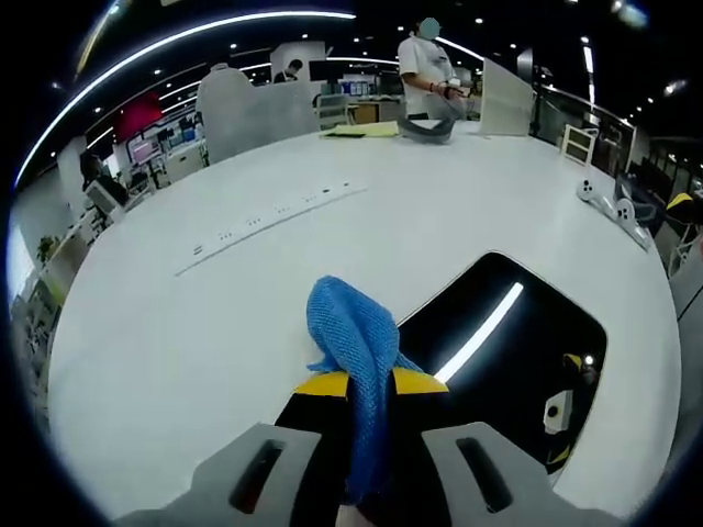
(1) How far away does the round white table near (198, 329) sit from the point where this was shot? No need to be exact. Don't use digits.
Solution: Sixteen centimetres
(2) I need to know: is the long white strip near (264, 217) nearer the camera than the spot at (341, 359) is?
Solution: No
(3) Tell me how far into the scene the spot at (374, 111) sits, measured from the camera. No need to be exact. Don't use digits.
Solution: Three hundred eighty centimetres
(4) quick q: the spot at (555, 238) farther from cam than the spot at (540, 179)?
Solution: No
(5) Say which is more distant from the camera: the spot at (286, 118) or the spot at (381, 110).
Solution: The spot at (381, 110)
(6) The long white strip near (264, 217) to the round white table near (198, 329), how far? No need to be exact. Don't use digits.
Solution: Seventeen centimetres
